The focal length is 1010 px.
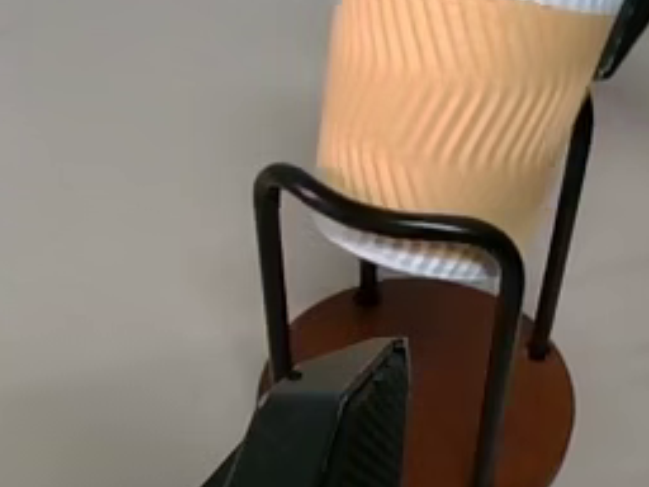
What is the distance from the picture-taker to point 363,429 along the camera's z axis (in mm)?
83

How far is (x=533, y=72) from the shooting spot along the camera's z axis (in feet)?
0.760

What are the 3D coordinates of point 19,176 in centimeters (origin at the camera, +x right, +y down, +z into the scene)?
(-11.9, -2.6, 42.6)

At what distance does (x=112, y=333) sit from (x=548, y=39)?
20.1 cm

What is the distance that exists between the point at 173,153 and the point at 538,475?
0.211 metres

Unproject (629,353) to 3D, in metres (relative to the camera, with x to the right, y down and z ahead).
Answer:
(0.109, 0.039, 0.346)

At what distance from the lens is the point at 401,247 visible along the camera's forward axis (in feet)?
0.827

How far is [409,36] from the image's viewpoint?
0.762ft

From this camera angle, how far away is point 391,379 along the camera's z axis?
0.094 m

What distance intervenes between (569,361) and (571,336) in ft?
0.040

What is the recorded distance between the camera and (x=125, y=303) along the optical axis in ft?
1.228

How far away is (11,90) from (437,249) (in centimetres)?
27.9

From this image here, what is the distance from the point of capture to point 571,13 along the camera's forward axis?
0.739ft

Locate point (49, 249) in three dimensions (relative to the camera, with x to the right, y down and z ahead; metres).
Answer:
(-0.100, 0.003, 0.395)

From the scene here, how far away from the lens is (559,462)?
1.007 feet

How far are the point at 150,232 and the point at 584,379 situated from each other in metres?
0.174

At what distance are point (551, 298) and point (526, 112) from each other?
9.2 cm

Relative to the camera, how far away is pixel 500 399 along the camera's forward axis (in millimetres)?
264
